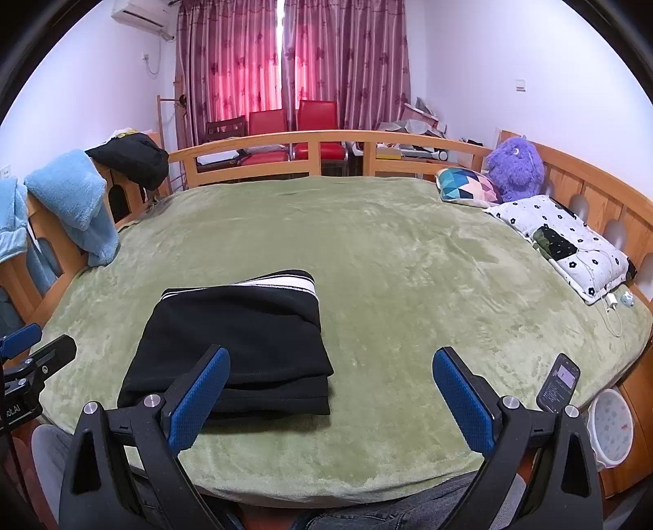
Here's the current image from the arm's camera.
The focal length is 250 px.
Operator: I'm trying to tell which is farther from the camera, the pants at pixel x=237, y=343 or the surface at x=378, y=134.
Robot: The farther one is the surface at x=378, y=134.
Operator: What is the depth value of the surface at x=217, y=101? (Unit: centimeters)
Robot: 187.7 centimeters from the camera.
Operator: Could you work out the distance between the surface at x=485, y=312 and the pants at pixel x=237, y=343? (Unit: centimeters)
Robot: Just about 47.7 centimeters.
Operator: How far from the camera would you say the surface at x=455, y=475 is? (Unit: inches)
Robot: It's roughly 8.7 inches from the lens.
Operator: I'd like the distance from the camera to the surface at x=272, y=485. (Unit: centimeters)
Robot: Somewhere near 22.8 centimeters.
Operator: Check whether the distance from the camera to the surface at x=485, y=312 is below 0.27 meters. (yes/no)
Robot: no
